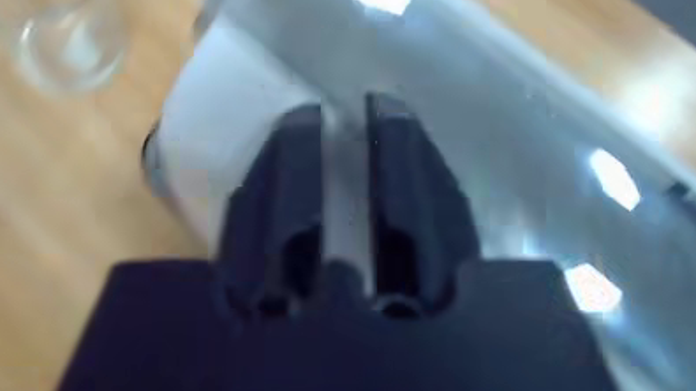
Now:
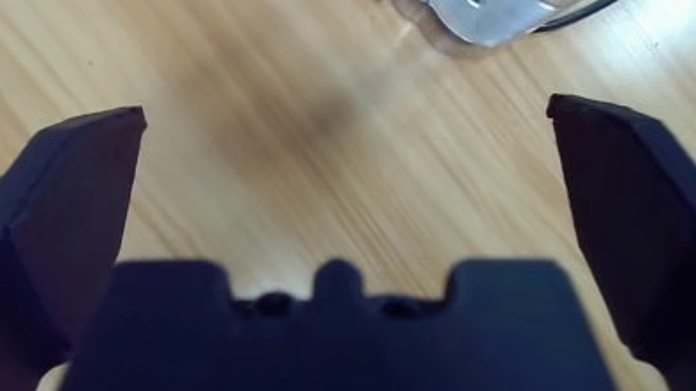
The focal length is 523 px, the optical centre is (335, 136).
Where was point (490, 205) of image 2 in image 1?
out of view
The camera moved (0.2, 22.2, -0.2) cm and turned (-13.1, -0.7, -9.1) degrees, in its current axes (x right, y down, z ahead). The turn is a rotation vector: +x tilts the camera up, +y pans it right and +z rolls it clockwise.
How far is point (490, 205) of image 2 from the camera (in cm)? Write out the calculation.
In image 1: out of view, so can't triangulate
Depth ~ 31.0 cm
